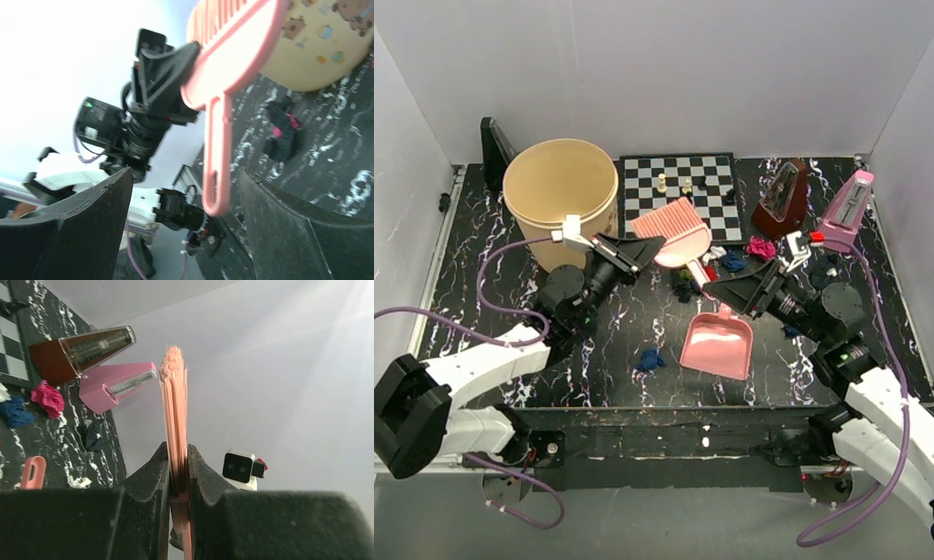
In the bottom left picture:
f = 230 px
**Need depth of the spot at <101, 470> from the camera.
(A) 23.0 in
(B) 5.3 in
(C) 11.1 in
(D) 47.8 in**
(A)

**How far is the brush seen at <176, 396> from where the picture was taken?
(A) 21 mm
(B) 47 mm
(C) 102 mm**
(C)

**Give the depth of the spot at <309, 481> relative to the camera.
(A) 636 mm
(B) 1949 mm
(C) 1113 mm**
(A)

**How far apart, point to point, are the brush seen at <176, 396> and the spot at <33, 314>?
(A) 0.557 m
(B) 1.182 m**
(A)

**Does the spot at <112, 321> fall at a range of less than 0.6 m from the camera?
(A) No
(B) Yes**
(A)

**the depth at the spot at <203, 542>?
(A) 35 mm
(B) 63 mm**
(B)

